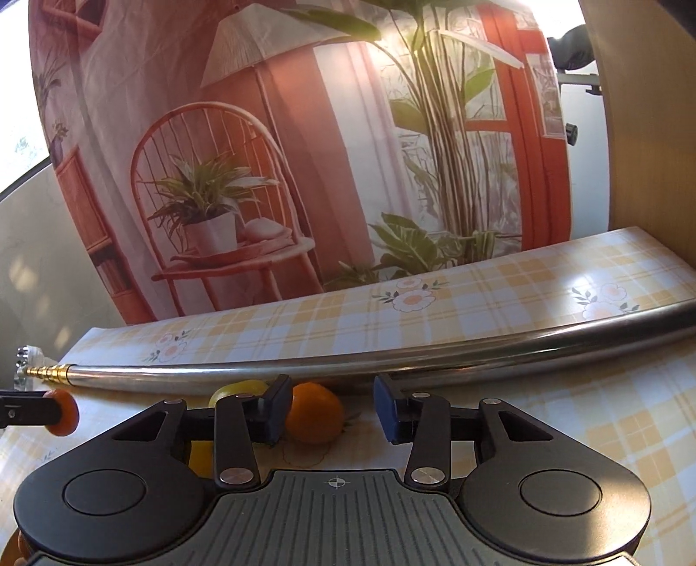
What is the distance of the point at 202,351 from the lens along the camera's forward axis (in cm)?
31.7

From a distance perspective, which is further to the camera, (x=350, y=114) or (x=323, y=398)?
(x=350, y=114)

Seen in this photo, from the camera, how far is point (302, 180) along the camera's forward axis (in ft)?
1.832

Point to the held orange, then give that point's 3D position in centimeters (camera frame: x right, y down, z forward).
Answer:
[65, 418], at (-18.4, 7.8, 15.6)

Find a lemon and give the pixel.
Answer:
(201, 457)

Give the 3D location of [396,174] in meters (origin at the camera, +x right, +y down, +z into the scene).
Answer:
(0.105, -0.219, 0.511)

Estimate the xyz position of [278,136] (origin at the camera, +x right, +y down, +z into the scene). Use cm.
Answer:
(-9.8, -29.7, 51.4)

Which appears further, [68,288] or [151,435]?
[68,288]

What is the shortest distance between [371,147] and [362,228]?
15.4 cm

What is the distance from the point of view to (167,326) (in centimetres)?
40.1

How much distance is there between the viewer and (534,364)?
0.534 feet

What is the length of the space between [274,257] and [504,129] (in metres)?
0.500

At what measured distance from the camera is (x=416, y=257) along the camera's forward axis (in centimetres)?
58.7

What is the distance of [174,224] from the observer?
26.24 inches

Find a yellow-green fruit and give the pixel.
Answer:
[237, 388]

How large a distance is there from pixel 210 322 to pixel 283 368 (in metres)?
0.201

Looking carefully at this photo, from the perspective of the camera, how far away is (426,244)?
0.564 m

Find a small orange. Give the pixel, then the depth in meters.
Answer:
[316, 412], 0.173 meters

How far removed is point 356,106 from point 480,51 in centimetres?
23.0

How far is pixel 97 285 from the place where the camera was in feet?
3.310
